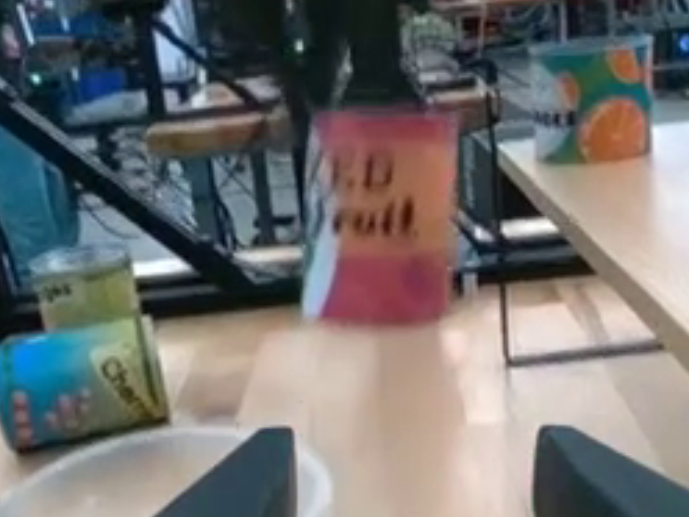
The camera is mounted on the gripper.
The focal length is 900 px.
Query: Find the depth of the spot at (195,84). Tell me briefly.
Result: Around 2.267 m.
Query: How much distance separates the camera from the spot at (45,390)? Tell me briefly.
Result: I'd estimate 0.535 m.
Query: How much is the distance from the spot at (168,212) to the spot at (312,6)? Tell me briefly.
Result: Straight line: 0.413 m.
Query: What is the distance between the camera and the spot at (170,460)? Tell me briefly.
Result: That's 0.451 m.
Query: Of the spot at (398,501) and the spot at (331,254), which is a longer way from the camera? Tell me briefly.
Result: Probably the spot at (398,501).
Query: what is distance of the spot at (312,6) to the camera
Tell me briefly.
Result: Approximately 0.384 m.
Query: Depth to the spot at (168,212), please. Tell me briefly.
Result: Roughly 0.768 m.
